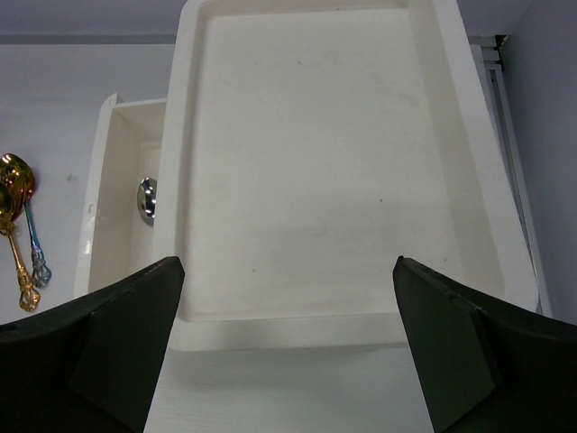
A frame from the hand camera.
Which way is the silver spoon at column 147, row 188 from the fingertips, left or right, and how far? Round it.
About 0.15 m to the left, I think.

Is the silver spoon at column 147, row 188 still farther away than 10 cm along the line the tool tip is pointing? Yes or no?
yes

